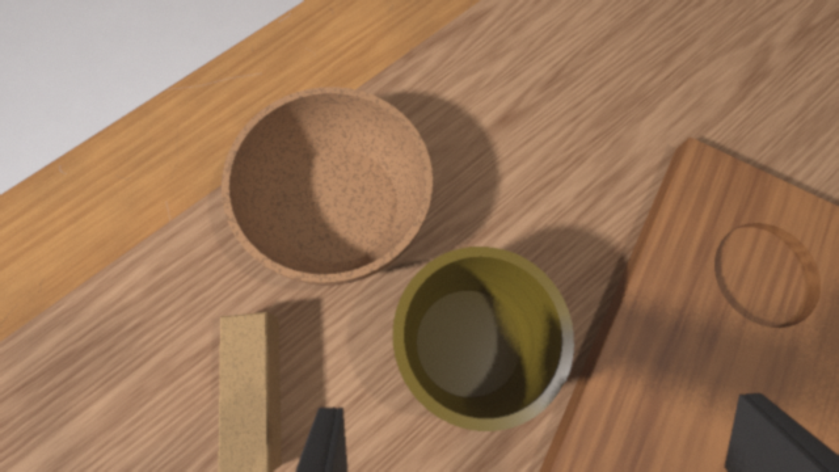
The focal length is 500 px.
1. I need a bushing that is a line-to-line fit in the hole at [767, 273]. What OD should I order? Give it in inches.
1.9 inches
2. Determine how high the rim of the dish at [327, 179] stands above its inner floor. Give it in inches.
1.2 inches
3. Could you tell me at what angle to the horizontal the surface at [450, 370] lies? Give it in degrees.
0°
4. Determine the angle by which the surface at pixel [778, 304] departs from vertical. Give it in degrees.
90°
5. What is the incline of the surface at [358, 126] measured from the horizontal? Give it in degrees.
64°
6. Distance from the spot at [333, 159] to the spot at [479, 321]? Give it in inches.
4.1 inches
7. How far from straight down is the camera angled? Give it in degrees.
16°
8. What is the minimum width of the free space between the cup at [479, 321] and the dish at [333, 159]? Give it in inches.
0.5 inches
